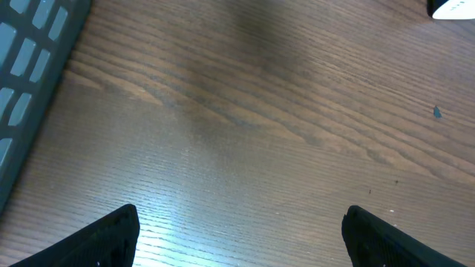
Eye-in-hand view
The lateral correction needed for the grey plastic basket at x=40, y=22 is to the left.
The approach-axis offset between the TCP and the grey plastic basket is 11 cm.
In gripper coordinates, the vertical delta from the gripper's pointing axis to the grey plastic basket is 7 cm up.
